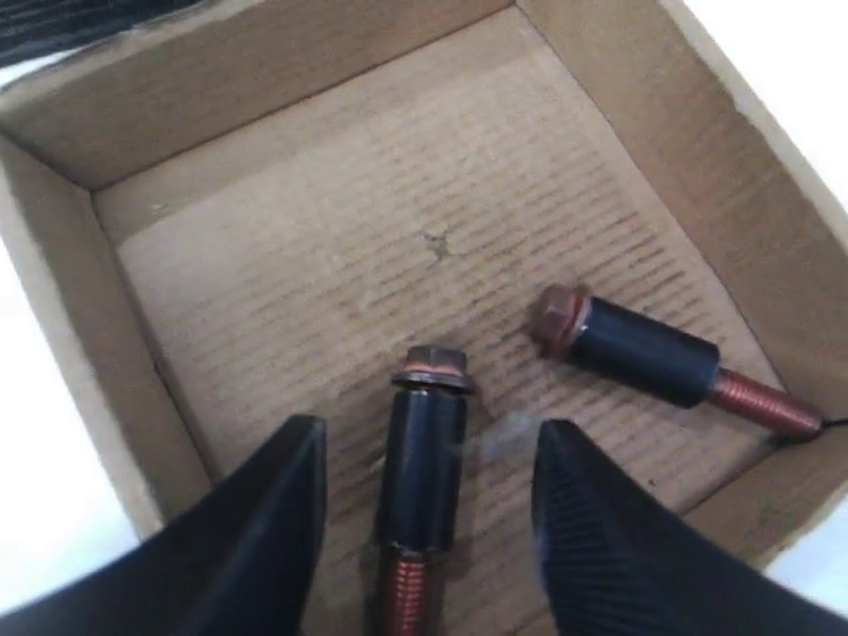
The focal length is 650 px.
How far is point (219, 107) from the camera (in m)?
0.171
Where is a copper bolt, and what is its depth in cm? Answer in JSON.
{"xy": [561, 318], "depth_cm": 15.7}
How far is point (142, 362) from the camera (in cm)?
15.0
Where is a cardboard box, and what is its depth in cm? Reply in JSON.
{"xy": [266, 195], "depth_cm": 17.6}
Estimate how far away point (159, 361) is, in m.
0.161
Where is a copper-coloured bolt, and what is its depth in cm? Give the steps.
Position in the image: (640, 351)
Edges: (534, 309), (819, 413)
Span in the image = sqrt((819 - 534)^2 + (413 - 309)^2) = 303 px
Actual span: about 7.5 cm
Distance from the camera = focal length * actual span / span in the image = 650 * 7.5 / 303 = 16.1 cm
